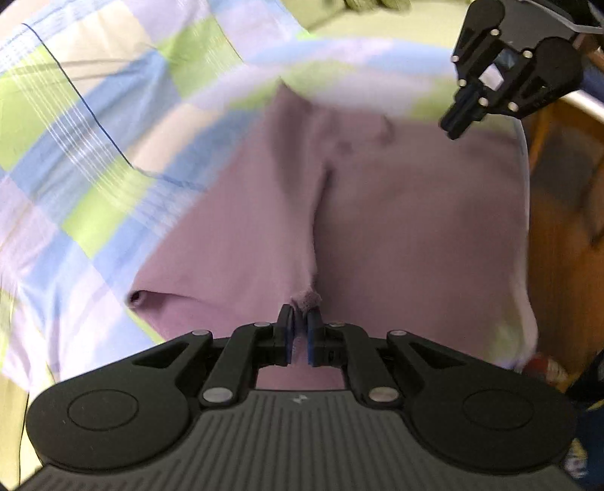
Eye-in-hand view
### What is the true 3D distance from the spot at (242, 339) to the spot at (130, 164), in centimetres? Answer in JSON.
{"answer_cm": 45.3}

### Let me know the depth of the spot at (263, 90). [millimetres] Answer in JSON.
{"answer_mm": 400}

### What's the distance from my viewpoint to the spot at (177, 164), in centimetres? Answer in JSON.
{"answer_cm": 36.5}

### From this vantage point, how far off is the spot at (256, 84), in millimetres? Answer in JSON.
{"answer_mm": 421}

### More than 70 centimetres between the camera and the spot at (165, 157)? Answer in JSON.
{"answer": false}

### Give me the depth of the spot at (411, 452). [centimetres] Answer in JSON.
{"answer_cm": 4.0}

